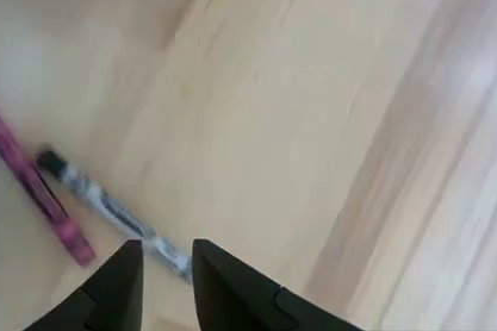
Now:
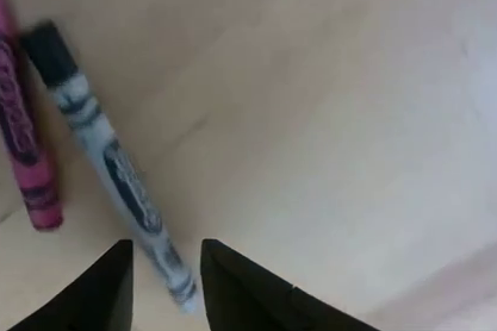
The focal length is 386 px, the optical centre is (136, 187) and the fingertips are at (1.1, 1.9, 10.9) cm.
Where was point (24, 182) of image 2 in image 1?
[62, 235]
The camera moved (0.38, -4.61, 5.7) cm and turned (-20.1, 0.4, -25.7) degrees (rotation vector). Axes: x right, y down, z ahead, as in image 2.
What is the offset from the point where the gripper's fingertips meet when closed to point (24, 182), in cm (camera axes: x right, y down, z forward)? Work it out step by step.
Same point in image 1: (62, 235)
Lens distortion: small
Without the rotation = (62, 235) rotated by (20.1, -0.4, 25.7) degrees = (74, 63)
Shift in y = 63 - 182 = -119 px
Pixels from centre = 63 - 187 = -124 px
Depth = (focal length * move down - pixels from centre * move ahead) / shift = (386 * (-4.61) - (-124) * 5.7) / (-119) = (-1779.46 - (-706.8)) / (-119) = -1072.66 / (-119) = 9.0 cm
Right of the camera = (x - centre x) * depth / focal length = (24 - 136) * 9.0 / 386 = -2.6 cm
Down from the camera = (y - centre y) * depth / focal length = (182 - 187) * 9.0 / 386 = -0.1 cm
Offset = (right, down, depth) - fingertips = (-2.6, -0.1, 9.0) - (1.1, 1.9, 10.9) = (-3.7, -2.0, -1.9) cm
Would the fingertips close on that exact spot? no
